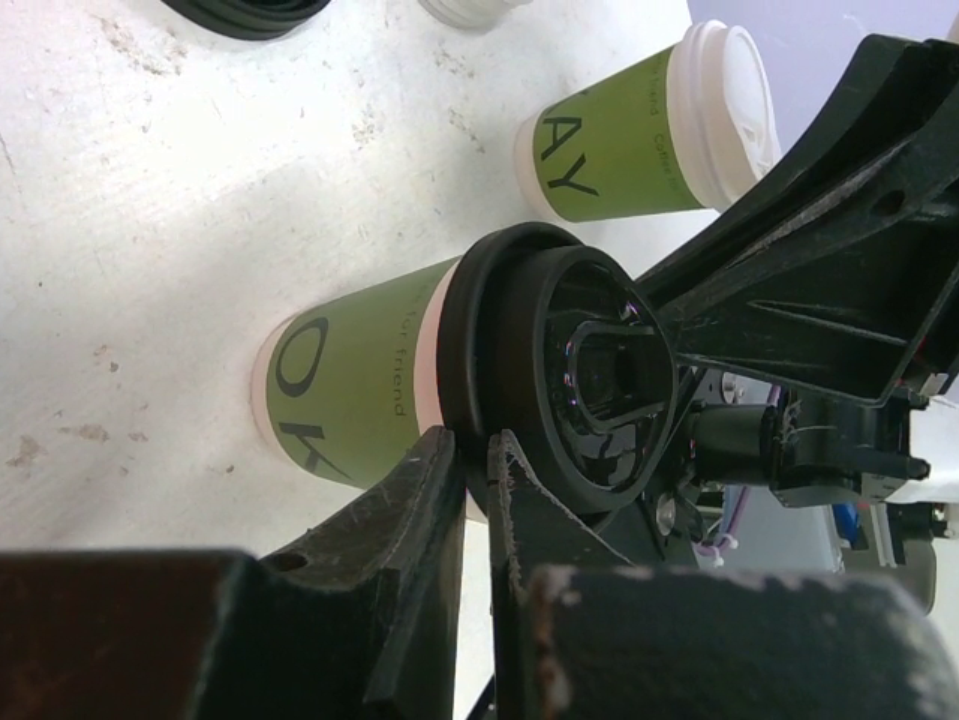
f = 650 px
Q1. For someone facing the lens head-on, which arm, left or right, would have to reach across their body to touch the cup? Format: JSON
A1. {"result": "right"}

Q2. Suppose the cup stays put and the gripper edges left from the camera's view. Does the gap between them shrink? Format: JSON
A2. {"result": "no"}

